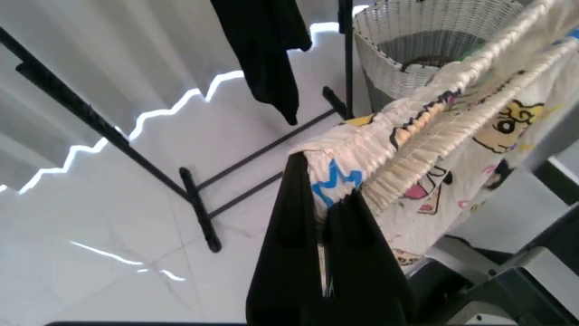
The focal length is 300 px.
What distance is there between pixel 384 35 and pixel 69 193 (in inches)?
56.53

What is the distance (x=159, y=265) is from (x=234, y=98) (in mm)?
795

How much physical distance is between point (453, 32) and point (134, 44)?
1178 millimetres

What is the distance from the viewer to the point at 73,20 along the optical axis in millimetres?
1011

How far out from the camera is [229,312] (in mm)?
939

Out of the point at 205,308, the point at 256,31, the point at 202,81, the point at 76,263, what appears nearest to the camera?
the point at 256,31

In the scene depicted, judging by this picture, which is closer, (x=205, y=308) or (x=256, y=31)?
(x=256, y=31)

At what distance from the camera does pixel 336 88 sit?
52.55 inches

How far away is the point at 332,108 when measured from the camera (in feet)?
4.22

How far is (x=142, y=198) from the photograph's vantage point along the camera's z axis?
120.8cm

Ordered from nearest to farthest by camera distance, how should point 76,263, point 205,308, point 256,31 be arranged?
point 256,31 → point 205,308 → point 76,263

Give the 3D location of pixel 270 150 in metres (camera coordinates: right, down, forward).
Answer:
(-0.069, -0.061, 1.229)

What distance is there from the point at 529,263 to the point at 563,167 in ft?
2.52

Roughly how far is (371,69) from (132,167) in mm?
1068

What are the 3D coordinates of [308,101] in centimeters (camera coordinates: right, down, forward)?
(9.6, -28.6, 132.2)

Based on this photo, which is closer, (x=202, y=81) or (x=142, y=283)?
(x=142, y=283)

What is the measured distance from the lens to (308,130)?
4.091 ft

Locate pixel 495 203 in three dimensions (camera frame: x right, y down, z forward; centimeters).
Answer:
(69.7, 12.7, 97.9)

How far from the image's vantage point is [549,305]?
40.0 centimetres

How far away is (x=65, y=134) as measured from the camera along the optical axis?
1.30 m

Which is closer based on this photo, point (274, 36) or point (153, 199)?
point (274, 36)

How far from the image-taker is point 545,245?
460mm

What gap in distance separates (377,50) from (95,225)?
1224mm
